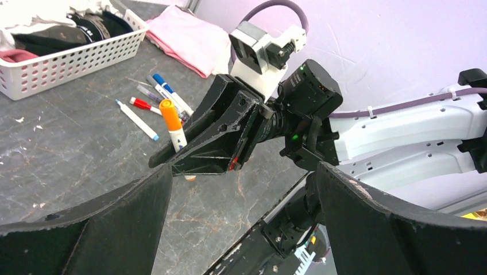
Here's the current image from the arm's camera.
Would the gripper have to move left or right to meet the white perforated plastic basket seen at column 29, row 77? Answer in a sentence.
For alignment with the white perforated plastic basket seen at column 29, row 77, the direction of travel is left.
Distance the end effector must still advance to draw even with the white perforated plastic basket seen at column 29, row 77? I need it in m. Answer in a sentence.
The fingertips would draw even with the white perforated plastic basket seen at column 29, row 77 after a forward move of 0.223 metres.
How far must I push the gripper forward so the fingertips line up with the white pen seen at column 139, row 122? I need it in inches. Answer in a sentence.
In the pointing direction, the distance still to close between the jaws and the white pen seen at column 139, row 122 is 9.6 inches.
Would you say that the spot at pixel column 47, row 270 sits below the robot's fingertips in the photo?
Yes.
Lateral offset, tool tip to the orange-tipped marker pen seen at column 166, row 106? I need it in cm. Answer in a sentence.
The off-center distance of the orange-tipped marker pen seen at column 166, row 106 from the gripper centerline is 6.6 centimetres to the left.
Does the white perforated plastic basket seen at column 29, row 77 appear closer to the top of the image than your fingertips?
Yes.
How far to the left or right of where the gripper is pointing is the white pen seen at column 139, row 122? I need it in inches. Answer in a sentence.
The side offset from the fingertips to the white pen seen at column 139, row 122 works out to 8.0 inches to the left.
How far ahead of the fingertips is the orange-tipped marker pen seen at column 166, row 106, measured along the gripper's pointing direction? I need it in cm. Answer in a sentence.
Depth-wise, along the approach, the orange-tipped marker pen seen at column 166, row 106 lies in front of the fingers by 7.4 centimetres.
